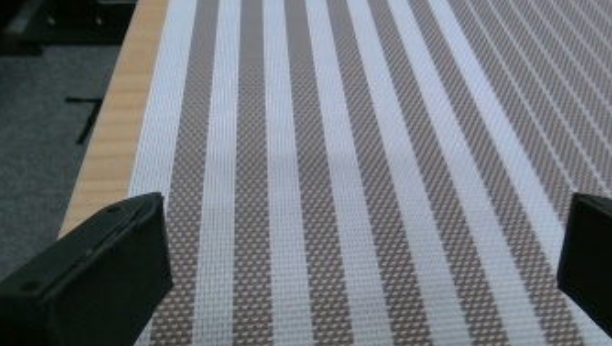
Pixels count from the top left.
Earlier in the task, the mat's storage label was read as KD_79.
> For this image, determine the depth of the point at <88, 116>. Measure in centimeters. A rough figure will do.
108 cm
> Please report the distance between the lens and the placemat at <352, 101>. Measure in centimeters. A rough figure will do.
17 cm
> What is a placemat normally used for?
It is normally used to protect a table and mark a place setting under dishes during a meal.
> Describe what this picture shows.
A striped woven mat lies on a light wooden surface between two dark gripper fingers, with a grey floor visible off to the left.
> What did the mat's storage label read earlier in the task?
The mat's storage label read KD_79.
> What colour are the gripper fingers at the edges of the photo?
Black
